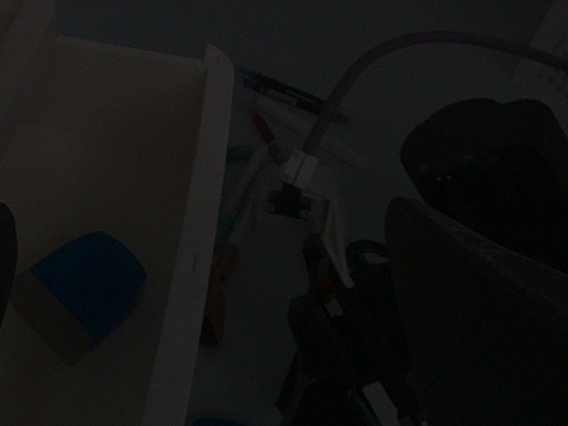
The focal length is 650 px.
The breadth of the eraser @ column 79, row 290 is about 5.6 centimetres.
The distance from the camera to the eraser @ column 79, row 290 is 28.5 centimetres.
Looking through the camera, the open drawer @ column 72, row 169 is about 35.6 centimetres away.
